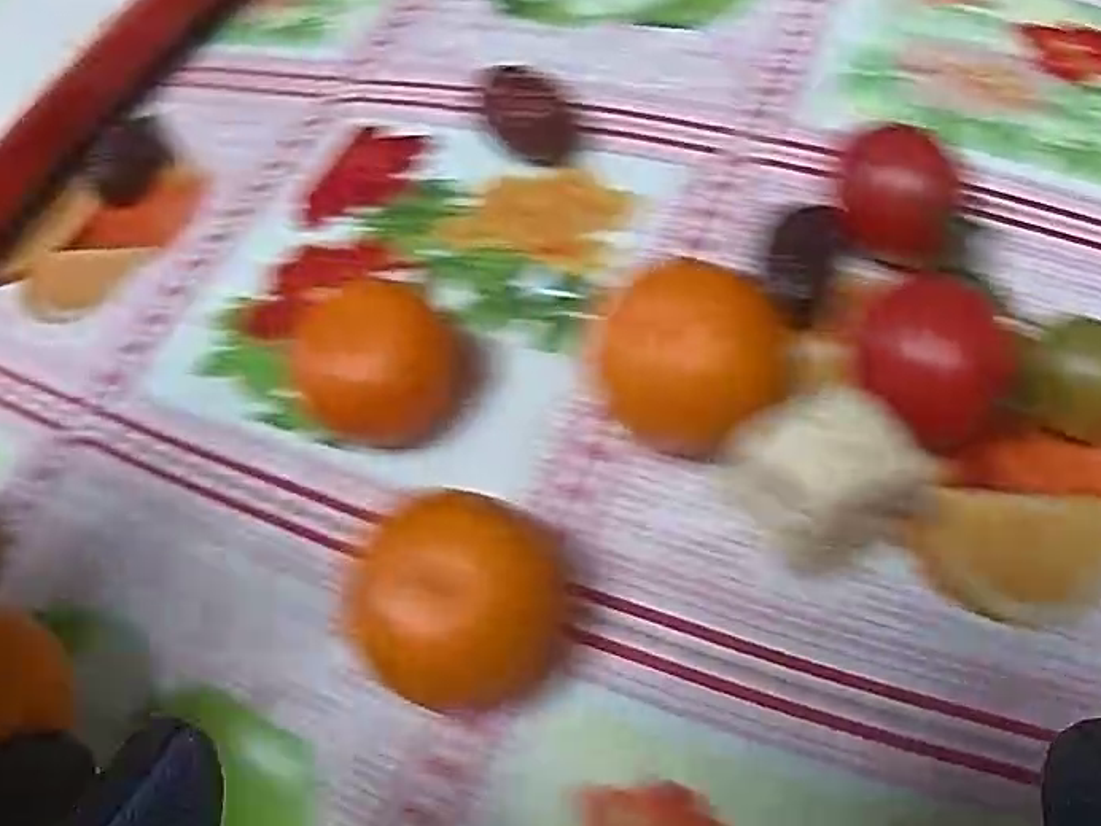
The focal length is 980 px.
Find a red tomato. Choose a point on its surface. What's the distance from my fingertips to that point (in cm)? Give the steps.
Where the fingertips would meet: at (633, 710), depth ≈ 12.9 cm
Red tomato: at (937, 360), depth ≈ 16.3 cm
Ahead = object depth - fingertip depth = 16.3 - 12.9 = 3.4 cm
Right of the fingertips ≈ 5.3 cm
Down from the fingertips ≈ -5.0 cm
Distance = √(ahead² + right² + down²) = √(3.4² + 5.3² + (-5.0)²) = 8.0 cm
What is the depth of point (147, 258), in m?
0.24
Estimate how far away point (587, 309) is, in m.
0.21
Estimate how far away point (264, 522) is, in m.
0.19
